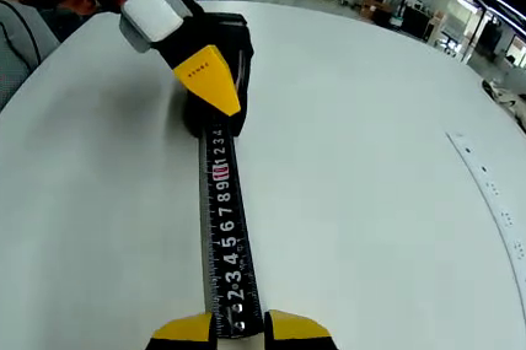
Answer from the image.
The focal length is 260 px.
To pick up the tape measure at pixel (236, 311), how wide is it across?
approx. 2.2 cm

